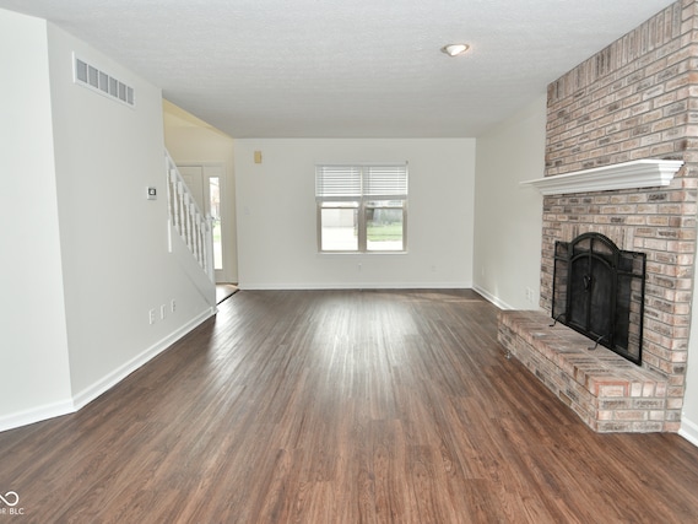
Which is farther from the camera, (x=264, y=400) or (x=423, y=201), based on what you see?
(x=423, y=201)

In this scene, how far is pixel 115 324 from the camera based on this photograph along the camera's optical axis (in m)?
3.46

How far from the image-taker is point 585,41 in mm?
2992

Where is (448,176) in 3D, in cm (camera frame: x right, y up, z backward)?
(166, 143, -724)

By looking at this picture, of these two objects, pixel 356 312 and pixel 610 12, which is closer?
pixel 610 12

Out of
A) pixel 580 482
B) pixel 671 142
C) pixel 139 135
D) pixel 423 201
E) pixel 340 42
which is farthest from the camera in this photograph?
pixel 423 201

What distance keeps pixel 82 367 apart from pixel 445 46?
335 centimetres

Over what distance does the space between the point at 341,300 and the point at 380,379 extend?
3170 mm

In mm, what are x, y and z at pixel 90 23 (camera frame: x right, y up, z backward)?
(-1603, 1477, -2771)

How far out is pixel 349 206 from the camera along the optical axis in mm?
7398

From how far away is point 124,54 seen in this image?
10.8 feet

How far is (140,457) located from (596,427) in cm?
256

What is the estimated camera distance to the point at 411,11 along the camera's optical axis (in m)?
2.56

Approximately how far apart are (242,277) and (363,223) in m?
2.25

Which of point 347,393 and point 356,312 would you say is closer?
point 347,393

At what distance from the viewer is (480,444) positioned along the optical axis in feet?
7.93

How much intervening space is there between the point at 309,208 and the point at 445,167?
7.76 ft

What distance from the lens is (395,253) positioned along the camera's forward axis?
742 centimetres

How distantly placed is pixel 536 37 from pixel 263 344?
3.47 metres

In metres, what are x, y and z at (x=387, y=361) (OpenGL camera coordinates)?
(0.33, -0.87, -3.81)

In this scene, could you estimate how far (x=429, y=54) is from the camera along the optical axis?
323cm

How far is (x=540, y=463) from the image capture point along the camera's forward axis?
7.32ft

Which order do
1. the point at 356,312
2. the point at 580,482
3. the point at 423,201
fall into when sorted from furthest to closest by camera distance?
the point at 423,201 > the point at 356,312 > the point at 580,482
